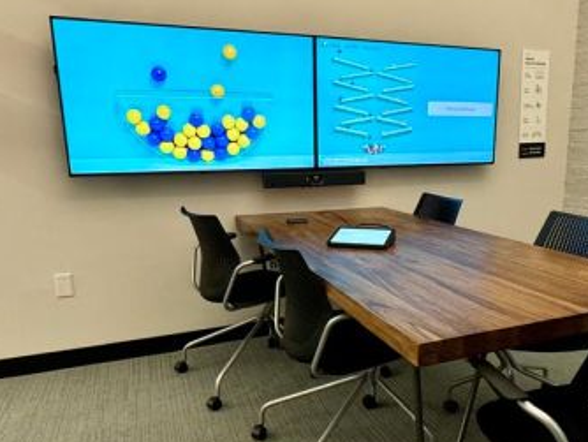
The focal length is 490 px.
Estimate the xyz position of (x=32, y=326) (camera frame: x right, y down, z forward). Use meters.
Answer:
(-1.32, 0.55, 2.86)

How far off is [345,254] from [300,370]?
102cm

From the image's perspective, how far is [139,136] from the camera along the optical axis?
2.72 meters

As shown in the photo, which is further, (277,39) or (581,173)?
(581,173)

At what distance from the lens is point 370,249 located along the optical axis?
198 centimetres

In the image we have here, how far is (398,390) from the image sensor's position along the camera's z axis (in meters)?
2.38

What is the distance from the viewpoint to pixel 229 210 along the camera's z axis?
3000mm

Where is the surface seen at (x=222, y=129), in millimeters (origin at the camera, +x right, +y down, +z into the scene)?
(-363, -500, 2802)

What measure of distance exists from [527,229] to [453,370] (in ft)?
4.99

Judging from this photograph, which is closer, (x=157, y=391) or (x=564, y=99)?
(x=157, y=391)

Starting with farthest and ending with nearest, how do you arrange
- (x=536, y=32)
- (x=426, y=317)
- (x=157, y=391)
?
(x=536, y=32)
(x=157, y=391)
(x=426, y=317)

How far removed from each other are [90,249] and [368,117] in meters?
1.72

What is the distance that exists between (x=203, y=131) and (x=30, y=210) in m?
0.93

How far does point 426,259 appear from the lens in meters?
1.79

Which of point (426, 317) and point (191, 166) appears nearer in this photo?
point (426, 317)

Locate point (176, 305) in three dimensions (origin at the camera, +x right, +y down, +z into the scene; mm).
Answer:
(-643, 487, 3017)

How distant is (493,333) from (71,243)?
2365 mm

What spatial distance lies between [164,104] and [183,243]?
0.78 meters

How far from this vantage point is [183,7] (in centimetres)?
275

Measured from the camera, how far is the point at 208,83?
275 cm

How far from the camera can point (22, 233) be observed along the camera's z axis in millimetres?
2772

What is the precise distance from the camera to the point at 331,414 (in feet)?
7.29

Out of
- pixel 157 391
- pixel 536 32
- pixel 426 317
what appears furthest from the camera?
pixel 536 32
